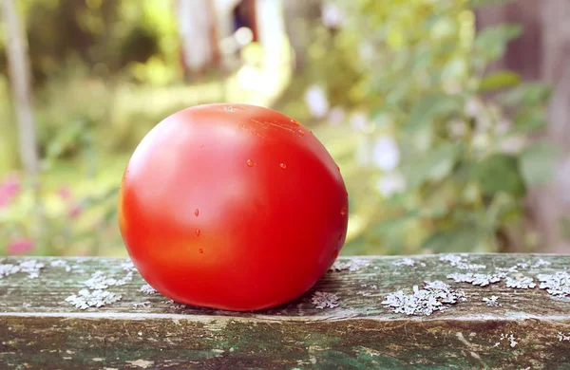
wondering how long the white lichen patch seen at 424,299 is
I need it in meters.
0.029

Checking: how far is the white lichen patch seen at 424,299 from my camera right now? I need it in meters.
0.336

How wide is the ripe tomato seen at 233,207, for grasping purposes? I need it in meters.
0.077

What's the spatial distance between the white lichen patch seen at 424,299 and the ripe tomato seen at 233,207? I need it in meters.
0.075

